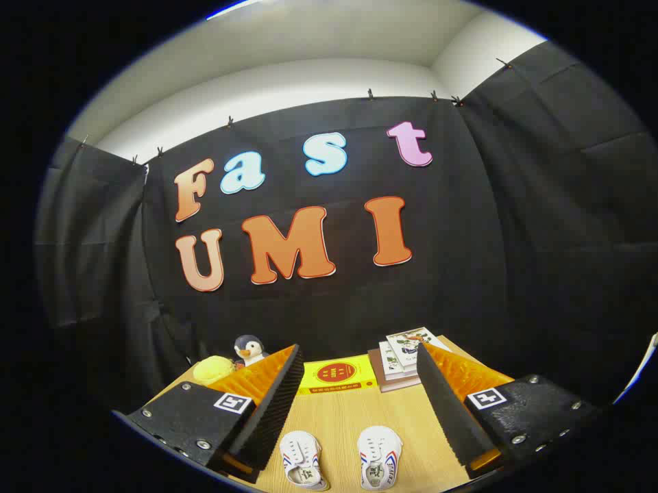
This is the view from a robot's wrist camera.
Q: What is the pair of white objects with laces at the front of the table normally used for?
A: Wearing on the feet
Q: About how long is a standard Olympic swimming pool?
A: 50 metres
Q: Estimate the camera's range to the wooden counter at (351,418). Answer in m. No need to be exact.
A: Approx. 0.41 m
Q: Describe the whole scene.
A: A wide-angle view looks past two gripper jaws at a light wooden table. Several items sit on the table in front of a dark fabric backdrop, which has large colourful letters fixed to it. A pale wall and ceiling show above the cloth.
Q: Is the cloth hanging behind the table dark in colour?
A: Yes, it's black
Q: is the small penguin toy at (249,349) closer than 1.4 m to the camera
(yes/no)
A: Yes
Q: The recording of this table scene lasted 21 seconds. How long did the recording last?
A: The recording lasted 21 seconds.
